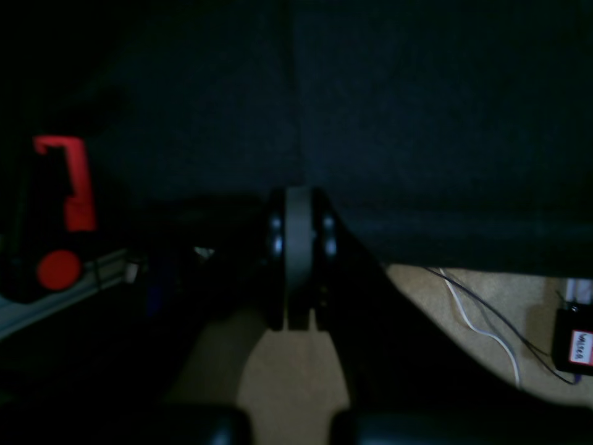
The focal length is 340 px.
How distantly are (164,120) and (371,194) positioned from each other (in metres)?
0.109

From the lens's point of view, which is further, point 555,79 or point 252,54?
point 252,54

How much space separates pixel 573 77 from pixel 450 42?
0.123ft

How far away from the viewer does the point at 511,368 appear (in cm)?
76.7

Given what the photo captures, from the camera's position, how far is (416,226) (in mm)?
130

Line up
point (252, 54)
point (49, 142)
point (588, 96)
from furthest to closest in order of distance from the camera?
point (49, 142) > point (252, 54) > point (588, 96)

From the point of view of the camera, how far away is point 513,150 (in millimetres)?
111

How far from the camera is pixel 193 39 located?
149 mm

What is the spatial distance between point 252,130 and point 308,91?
0.031m

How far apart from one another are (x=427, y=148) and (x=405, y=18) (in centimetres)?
4.4

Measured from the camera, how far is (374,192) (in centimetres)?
13.3

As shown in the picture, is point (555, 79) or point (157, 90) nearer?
point (555, 79)

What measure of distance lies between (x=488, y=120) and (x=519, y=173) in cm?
2.1

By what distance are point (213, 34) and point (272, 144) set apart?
0.175 ft

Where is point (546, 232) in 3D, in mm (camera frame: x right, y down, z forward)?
(85, 3, 113)

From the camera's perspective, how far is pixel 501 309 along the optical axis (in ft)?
2.434

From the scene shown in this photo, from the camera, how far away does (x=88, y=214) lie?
198mm

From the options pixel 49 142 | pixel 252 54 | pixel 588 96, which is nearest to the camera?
pixel 588 96

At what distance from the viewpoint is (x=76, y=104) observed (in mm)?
190

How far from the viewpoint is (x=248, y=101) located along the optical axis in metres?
0.146

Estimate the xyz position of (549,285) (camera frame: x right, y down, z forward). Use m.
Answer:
(0.522, 0.130, 0.688)

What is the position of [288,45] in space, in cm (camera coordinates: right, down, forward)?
(-0.3, -7.0, 13.3)
